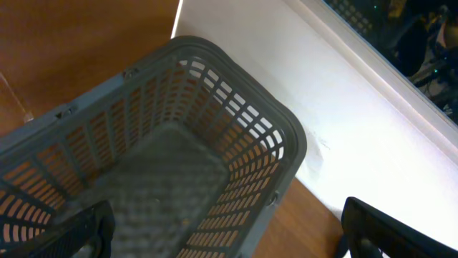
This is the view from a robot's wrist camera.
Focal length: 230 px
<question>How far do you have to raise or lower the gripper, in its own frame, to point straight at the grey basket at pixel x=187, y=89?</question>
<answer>down by 75 millimetres</answer>
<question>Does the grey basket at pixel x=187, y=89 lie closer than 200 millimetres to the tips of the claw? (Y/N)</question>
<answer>N</answer>
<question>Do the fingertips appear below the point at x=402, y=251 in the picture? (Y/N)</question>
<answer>N</answer>
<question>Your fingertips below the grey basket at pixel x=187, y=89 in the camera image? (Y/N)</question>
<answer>Y</answer>
